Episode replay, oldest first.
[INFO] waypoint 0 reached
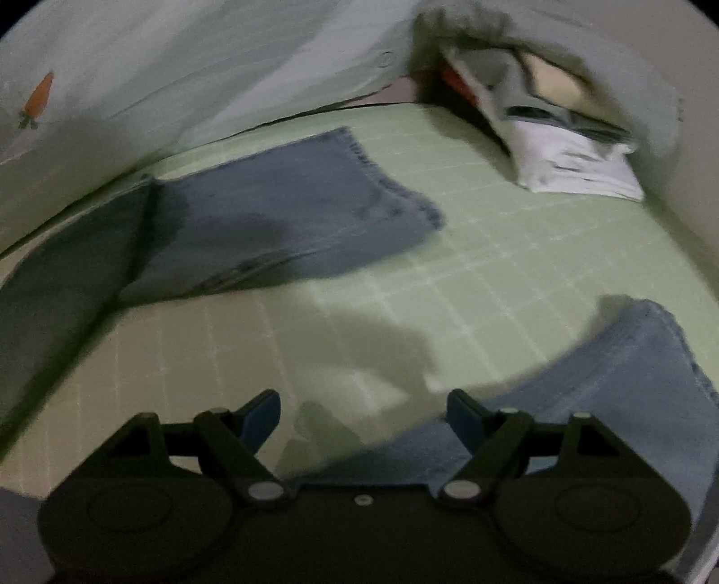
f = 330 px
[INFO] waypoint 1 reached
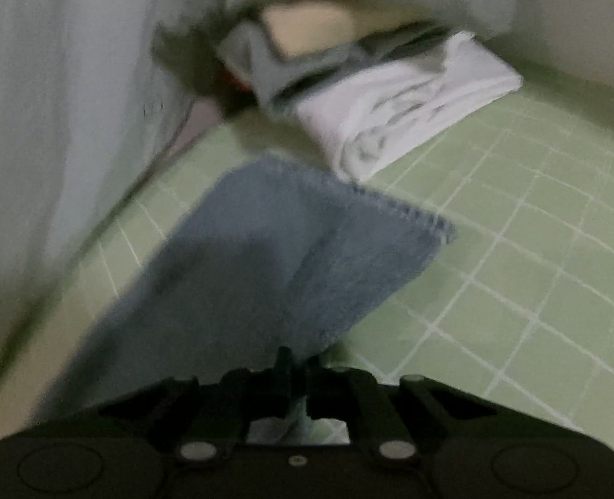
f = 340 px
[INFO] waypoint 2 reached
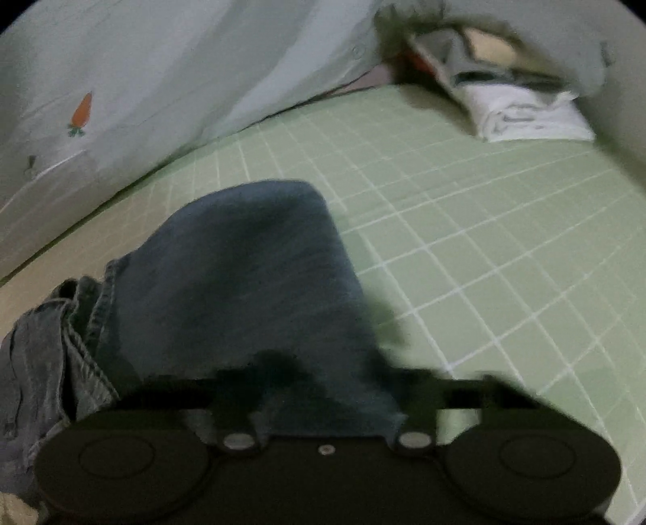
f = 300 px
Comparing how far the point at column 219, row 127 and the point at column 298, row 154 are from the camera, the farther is the point at column 219, row 127.
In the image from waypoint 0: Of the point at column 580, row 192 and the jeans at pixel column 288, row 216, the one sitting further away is the point at column 580, row 192.
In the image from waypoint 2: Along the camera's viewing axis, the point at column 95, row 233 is 345 mm out.
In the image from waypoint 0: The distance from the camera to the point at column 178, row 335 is 195 mm.
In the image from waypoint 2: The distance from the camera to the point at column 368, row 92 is 462 mm.
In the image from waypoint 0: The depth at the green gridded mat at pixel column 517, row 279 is 231 mm.
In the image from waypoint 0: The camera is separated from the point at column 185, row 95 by 272 mm.
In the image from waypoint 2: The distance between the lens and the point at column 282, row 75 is 388 mm.
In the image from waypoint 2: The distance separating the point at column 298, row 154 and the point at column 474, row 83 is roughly 245 mm.
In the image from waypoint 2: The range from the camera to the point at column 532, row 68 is 241 mm.
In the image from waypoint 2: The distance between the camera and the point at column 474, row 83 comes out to 284 mm.
